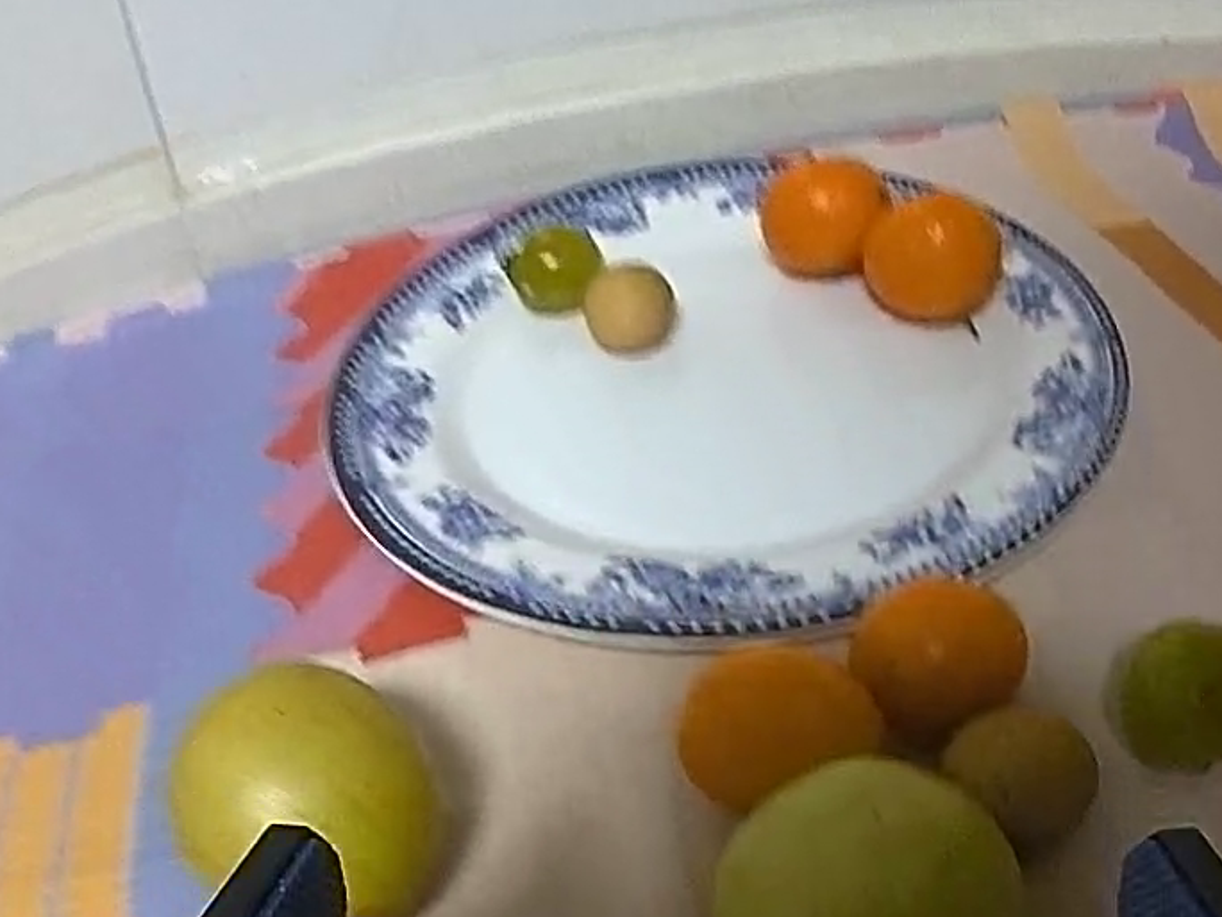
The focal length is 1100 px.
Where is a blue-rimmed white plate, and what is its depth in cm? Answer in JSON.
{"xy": [724, 560], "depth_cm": 24.5}
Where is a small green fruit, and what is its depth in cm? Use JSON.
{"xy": [554, 265], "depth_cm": 32.2}
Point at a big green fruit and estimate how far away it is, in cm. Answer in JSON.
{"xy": [863, 912], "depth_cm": 14.8}
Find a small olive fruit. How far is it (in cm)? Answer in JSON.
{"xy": [1019, 778], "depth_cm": 18.2}
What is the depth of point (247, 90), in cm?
33.4
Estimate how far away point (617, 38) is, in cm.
36.2
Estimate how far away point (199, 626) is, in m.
0.251
